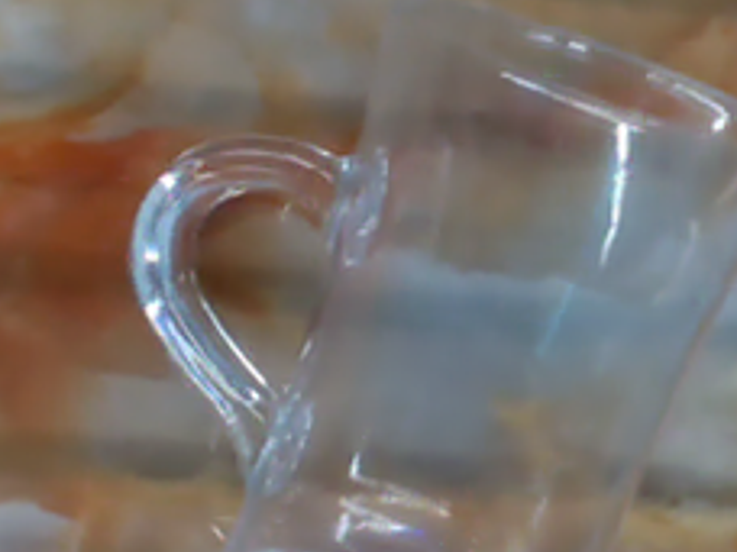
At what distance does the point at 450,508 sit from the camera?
340mm

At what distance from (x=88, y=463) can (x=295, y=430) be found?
4.6 centimetres

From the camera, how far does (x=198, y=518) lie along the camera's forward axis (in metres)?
0.328

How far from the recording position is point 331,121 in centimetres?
33.6

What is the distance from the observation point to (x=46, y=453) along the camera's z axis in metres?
0.322

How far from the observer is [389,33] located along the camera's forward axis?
13.35 inches

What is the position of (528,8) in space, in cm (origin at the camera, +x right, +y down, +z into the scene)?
(3.8, -6.4, 34.7)

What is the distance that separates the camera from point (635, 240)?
13.81 inches

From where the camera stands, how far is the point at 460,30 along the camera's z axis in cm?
34.3

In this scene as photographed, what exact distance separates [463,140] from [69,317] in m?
0.099

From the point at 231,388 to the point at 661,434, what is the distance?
10.5 centimetres

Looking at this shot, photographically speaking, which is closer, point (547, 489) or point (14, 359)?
point (14, 359)

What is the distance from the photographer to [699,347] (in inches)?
13.94

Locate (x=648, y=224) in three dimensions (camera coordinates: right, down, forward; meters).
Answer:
(0.068, -0.013, 0.352)

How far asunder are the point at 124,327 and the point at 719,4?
0.164 meters

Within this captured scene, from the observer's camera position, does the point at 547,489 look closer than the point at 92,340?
No

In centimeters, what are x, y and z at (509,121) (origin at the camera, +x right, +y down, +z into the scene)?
(3.3, -3.7, 34.5)

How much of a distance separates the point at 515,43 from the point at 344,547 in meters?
0.125

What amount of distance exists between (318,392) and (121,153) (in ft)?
0.229

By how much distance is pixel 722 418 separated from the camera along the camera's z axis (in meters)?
0.355
